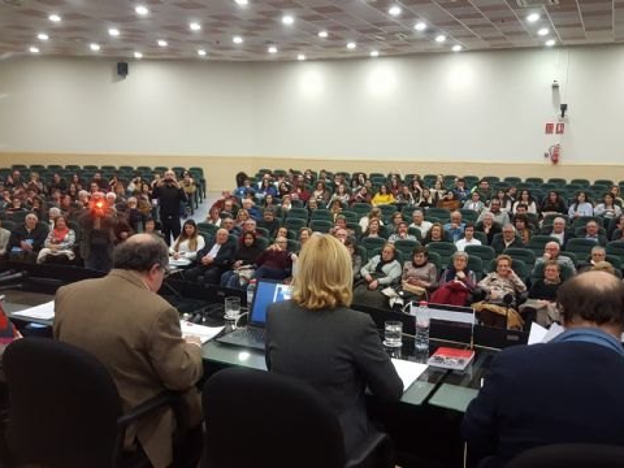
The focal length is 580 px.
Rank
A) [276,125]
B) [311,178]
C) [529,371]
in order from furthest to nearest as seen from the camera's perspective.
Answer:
[276,125] > [311,178] > [529,371]

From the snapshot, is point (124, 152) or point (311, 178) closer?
point (311, 178)

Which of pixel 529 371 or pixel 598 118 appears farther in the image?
pixel 598 118

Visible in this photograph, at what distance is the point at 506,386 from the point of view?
63.7 inches

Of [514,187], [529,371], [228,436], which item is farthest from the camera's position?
[514,187]

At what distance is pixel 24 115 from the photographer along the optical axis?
59.4ft

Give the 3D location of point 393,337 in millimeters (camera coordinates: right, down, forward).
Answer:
(425, 540, 3015)

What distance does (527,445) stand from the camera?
1.59 meters

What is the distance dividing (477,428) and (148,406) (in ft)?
4.11

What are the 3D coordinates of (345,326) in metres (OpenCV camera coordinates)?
(0.12, 0.34, 2.10)

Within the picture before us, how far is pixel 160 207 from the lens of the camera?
9.93 metres

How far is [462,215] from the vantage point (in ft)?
32.1

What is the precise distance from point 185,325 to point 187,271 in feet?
13.2

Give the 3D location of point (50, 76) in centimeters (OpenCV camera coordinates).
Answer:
(-800, -483, 1789)

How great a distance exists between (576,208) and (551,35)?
436cm

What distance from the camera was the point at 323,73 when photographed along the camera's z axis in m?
17.0

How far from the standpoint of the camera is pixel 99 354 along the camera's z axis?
2263 mm

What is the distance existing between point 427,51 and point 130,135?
9.33 m

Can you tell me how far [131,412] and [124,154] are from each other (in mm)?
17132

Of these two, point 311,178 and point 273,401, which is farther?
point 311,178

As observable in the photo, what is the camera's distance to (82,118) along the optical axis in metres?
18.2

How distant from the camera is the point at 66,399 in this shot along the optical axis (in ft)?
6.96

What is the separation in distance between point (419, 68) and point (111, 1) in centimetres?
859
